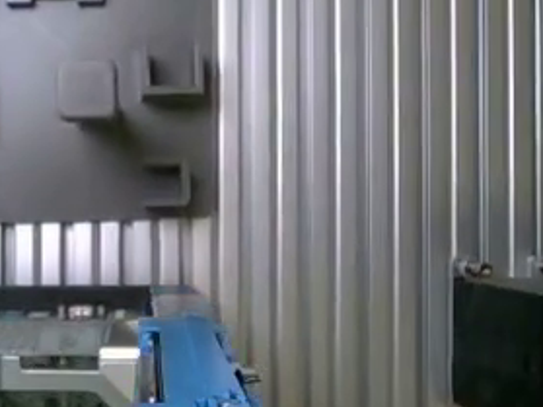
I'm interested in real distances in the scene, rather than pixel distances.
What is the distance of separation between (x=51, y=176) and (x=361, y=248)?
216mm

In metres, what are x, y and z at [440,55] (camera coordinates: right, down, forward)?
(0.113, -0.102, 0.549)

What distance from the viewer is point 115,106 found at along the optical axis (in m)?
0.37

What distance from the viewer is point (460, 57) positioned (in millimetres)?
551

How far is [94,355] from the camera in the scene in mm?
356

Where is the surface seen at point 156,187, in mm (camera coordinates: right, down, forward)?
(-76, -10, 498)

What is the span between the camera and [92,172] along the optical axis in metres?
0.50

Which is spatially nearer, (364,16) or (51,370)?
(51,370)

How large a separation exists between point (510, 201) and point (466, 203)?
3.1cm

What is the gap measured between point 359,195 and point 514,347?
137 millimetres

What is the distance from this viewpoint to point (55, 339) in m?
0.38

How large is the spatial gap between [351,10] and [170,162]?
0.557 feet

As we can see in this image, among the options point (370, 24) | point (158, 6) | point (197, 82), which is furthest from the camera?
point (370, 24)

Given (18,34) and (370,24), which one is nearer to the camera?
(18,34)

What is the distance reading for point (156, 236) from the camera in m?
0.51

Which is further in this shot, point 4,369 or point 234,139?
point 234,139

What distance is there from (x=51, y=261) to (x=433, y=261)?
10.18 inches

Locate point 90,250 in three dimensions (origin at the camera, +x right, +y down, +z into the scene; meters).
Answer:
(-0.122, 0.031, 0.505)

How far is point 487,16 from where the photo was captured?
1.820ft

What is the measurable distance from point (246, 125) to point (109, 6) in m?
0.12

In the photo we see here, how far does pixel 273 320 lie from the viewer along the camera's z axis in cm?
53.0

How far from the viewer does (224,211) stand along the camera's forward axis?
521 mm

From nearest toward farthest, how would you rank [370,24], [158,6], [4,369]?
[4,369] < [158,6] < [370,24]
